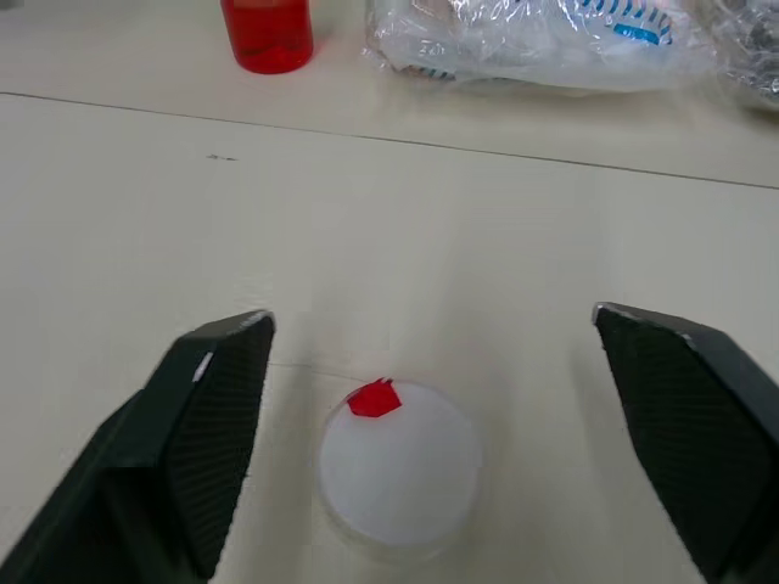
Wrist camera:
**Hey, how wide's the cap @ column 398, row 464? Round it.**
I'd say 0.04 m.

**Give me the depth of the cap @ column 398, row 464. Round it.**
I'd estimate 0.11 m.

